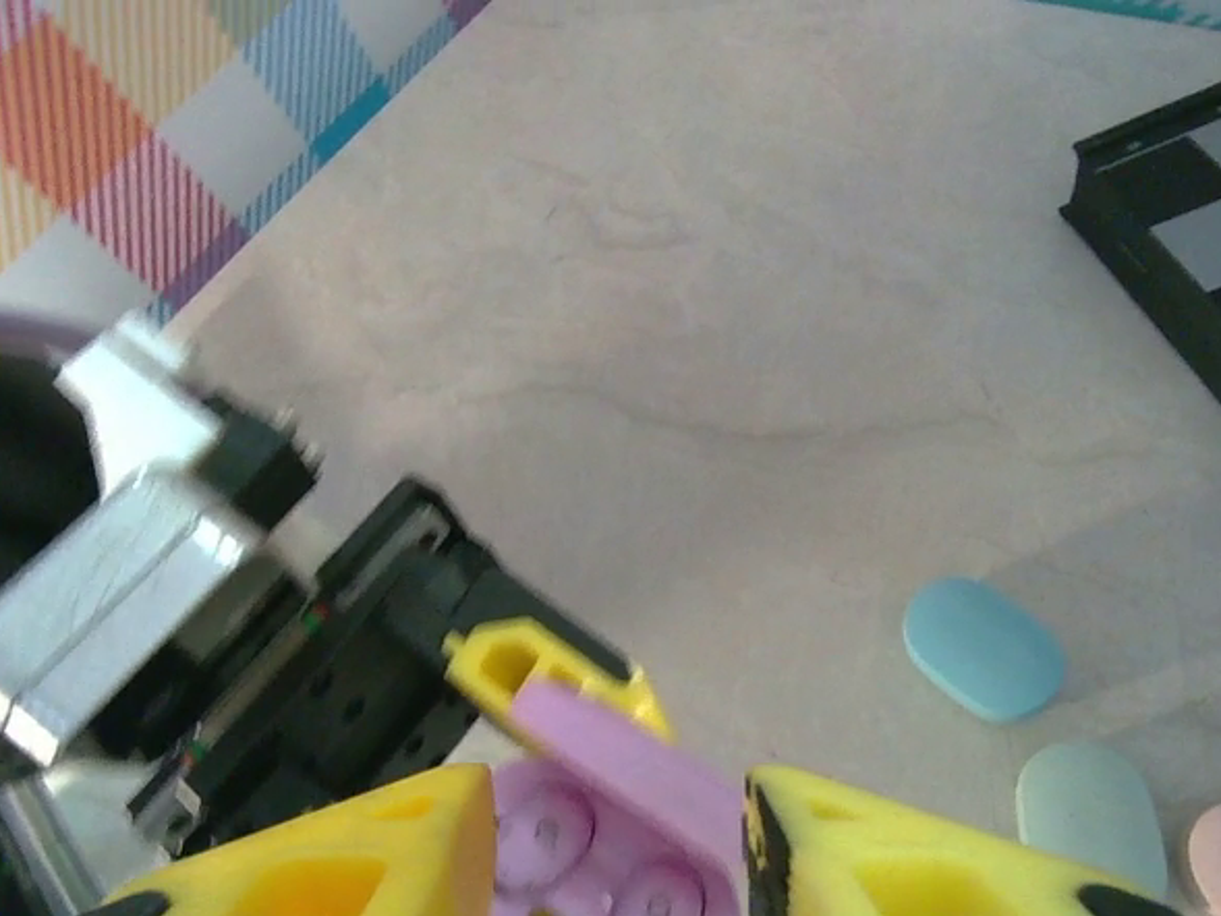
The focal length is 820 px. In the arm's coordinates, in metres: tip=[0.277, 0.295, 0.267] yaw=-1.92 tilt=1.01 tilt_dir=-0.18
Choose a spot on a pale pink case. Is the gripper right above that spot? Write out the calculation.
Pale pink case: at (618, 840)
Spot straight below the gripper: (680, 846)
Offset right in the image ~ -0.018 m
Offset up in the image ~ 0.005 m
Image right, in the arm's axes = (cos(yaw), sin(yaw)) = (cos(-1.92), sin(-1.92)) = (-0.342, -0.940)
Image up, in the arm's axes = (-sin(yaw), cos(yaw)) = (0.940, -0.342)
Move = offset right * image right + offset up * image up = -0.018 * (-0.342, -0.940) + 0.005 * (0.940, -0.342) = (0.011, 0.015) m
Target = tip + move = (0.277, 0.295) + (0.011, 0.015) = (0.288, 0.310) m
Length of the move = sqrt(0.011**2 + 0.015**2) = 0.019 m
Lined up (within 0.02 m)? 0.019 < 0.02, so yes
